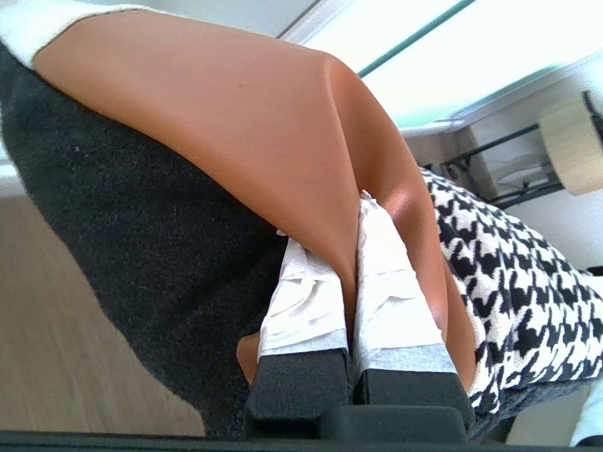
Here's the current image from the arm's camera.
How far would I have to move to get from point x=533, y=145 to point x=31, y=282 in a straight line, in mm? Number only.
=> 1942
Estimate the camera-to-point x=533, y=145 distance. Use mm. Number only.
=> 1835
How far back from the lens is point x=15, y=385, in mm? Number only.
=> 620
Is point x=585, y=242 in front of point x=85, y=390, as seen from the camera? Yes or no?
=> no
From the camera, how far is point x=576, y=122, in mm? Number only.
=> 1482
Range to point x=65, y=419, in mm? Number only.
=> 642
